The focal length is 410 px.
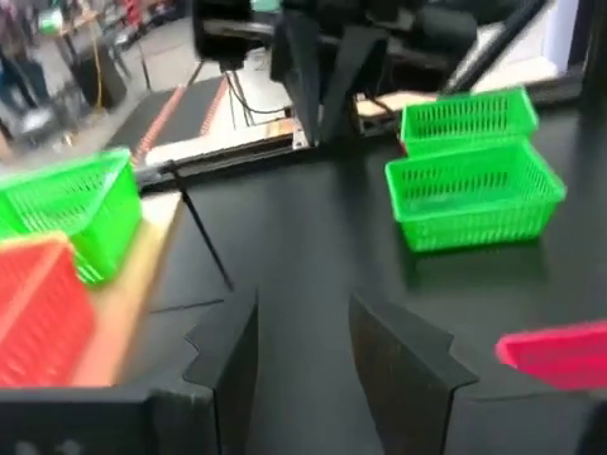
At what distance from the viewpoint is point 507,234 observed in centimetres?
44.1

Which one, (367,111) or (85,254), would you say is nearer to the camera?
(85,254)

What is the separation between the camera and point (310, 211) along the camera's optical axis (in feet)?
1.838

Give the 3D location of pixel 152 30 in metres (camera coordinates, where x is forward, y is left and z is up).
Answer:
(4.554, 1.739, 2.261)

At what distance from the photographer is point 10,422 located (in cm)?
3.3

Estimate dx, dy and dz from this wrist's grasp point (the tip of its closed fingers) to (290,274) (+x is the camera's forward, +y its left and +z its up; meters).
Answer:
(0.367, 0.017, -0.035)

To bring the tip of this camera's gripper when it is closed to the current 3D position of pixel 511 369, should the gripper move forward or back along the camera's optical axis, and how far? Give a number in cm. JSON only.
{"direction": "back", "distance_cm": 4.4}

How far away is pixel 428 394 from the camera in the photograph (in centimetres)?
6.6

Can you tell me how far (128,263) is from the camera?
0.313 meters

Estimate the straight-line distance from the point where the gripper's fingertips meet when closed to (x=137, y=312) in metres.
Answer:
0.204

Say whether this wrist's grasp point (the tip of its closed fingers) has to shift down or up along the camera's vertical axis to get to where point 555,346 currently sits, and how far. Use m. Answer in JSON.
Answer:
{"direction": "down", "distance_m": 0.063}

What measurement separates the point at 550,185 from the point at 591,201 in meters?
0.079

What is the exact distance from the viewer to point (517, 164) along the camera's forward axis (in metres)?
0.487

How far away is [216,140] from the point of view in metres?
0.773

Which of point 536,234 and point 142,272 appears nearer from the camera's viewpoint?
point 142,272

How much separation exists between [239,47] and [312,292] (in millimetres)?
262

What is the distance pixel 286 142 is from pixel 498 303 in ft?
1.456

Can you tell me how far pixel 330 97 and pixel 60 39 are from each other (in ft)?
14.204

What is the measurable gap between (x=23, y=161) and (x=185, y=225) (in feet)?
11.832

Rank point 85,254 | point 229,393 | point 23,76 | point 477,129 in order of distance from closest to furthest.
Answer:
point 229,393
point 85,254
point 477,129
point 23,76

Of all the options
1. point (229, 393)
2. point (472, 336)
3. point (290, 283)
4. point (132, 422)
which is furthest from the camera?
point (290, 283)

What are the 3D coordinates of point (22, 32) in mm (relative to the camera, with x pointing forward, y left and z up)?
(3413, 2505, 1744)

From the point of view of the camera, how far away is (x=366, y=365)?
3.63 inches

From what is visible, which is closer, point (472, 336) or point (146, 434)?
point (146, 434)

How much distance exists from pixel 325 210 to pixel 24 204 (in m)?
0.347

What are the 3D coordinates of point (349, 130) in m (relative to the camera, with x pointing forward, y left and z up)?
(0.670, -0.073, 0.156)

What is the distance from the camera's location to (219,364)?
0.206ft
